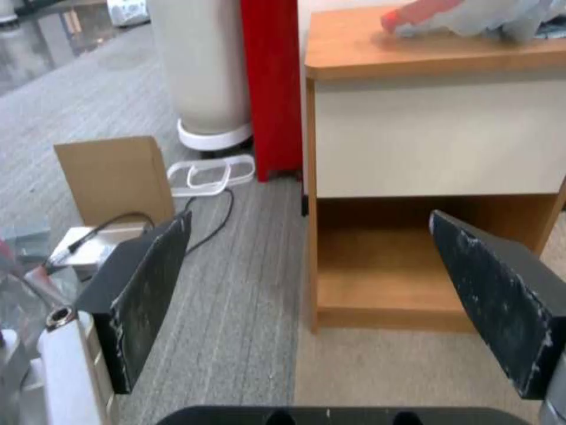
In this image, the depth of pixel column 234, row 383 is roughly 0.58 meters.
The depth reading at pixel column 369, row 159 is 0.43 meters.
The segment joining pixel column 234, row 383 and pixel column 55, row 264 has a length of 0.58 meters.
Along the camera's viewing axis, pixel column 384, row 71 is 0.36 meters out.
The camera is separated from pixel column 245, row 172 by 1.08 meters.
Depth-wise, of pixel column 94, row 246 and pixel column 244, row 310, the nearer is pixel column 244, row 310.
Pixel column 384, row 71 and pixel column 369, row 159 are 0.10 meters apart.
